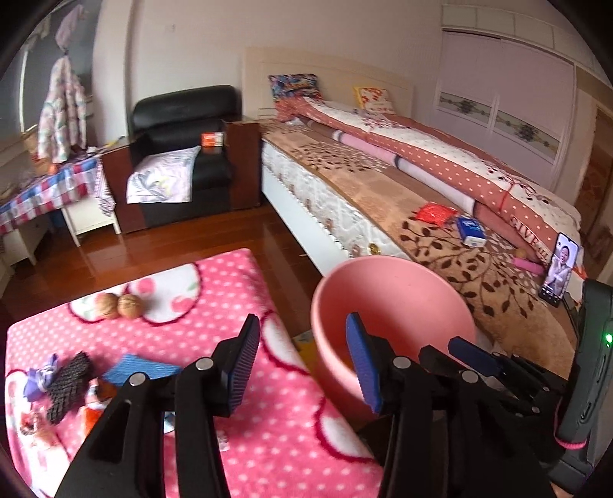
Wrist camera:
Which is further off, point 194,319 or point 444,109?
(A) point 444,109
(B) point 194,319
=> A
Relative to the camera, is point 380,309 farther off than point 149,141?
(A) Yes
(B) No
=> B
what's the gap in depth from point 213,393 to point 219,340
(A) 40.9 cm
(B) 19.0 cm
=> B
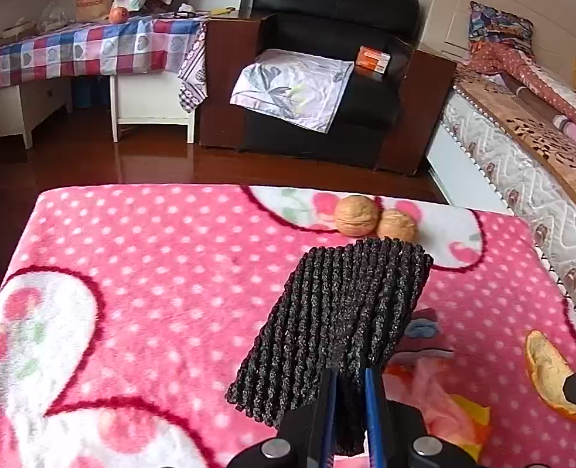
Which is further off, point 343,267 or point 123,65?
(A) point 123,65
(B) point 343,267
=> A
Relative to the camera, is point 154,272 farther off than point 515,167?
(A) No
(B) Yes
=> A
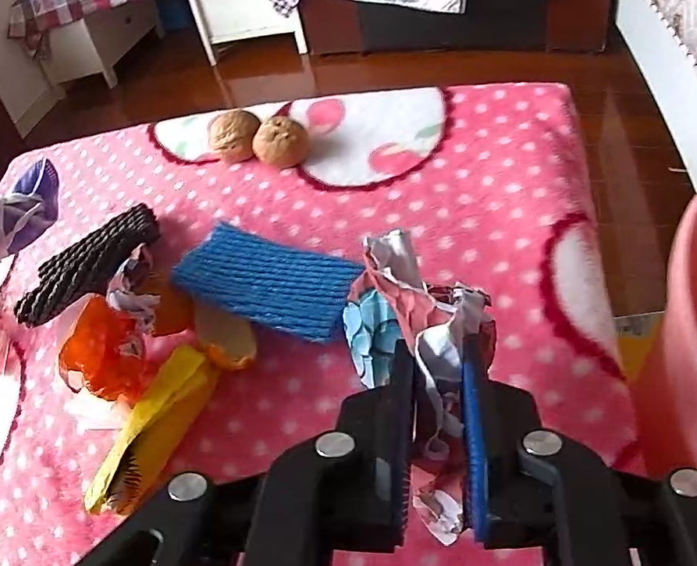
Which is further off, point 485,12 or point 236,460?
(A) point 485,12
(B) point 236,460
=> A
Relative to the camera, is point 101,439 farther off than point 599,67?
(A) Yes
(B) No
=> B
